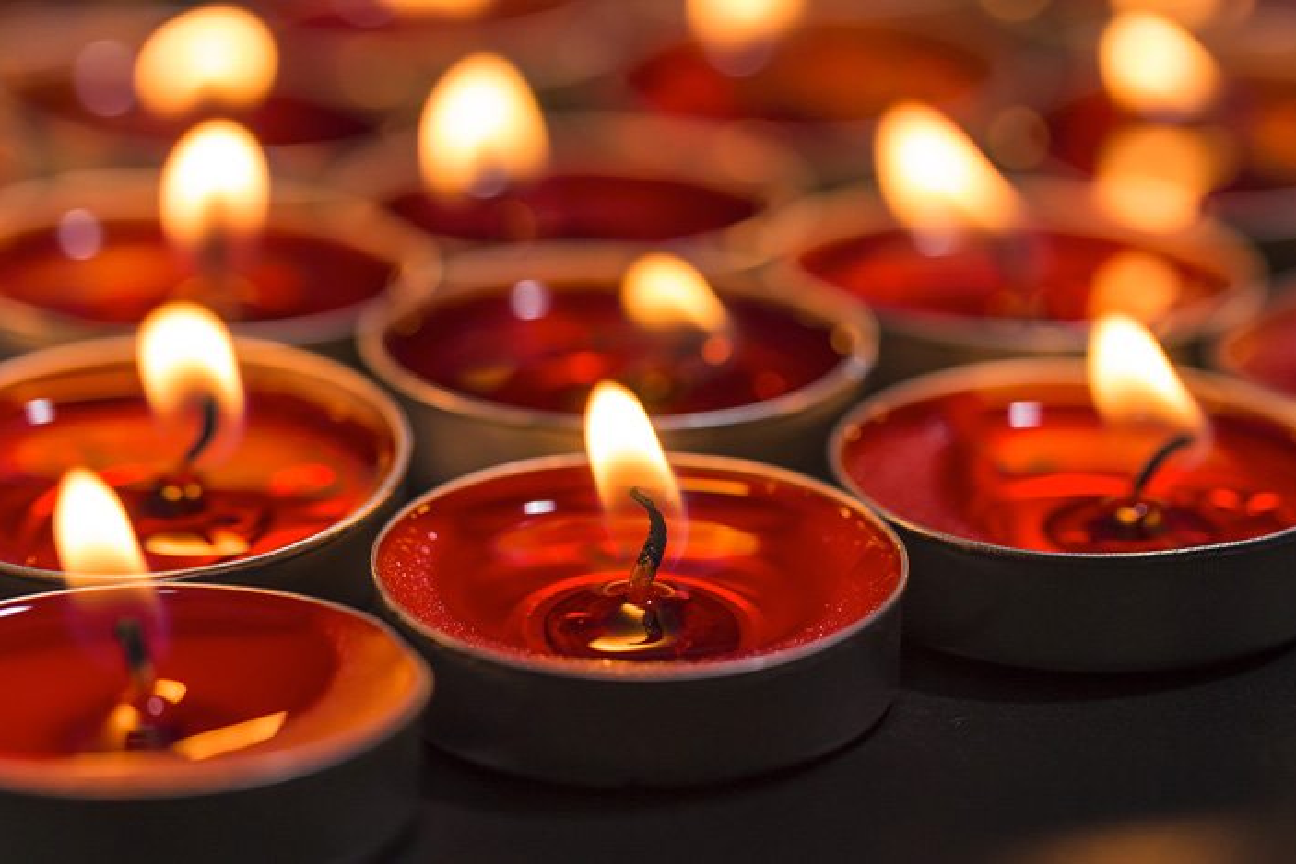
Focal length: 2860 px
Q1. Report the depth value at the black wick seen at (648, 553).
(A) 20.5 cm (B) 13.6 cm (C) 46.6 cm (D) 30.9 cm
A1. (A)

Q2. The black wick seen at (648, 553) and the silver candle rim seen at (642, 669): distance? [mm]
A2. 16 mm

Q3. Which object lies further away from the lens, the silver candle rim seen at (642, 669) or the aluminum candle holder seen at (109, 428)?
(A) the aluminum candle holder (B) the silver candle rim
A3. (A)

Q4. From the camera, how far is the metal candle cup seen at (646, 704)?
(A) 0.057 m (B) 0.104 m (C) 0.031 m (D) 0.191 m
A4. (D)

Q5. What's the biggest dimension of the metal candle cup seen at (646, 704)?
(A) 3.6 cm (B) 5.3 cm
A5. (A)

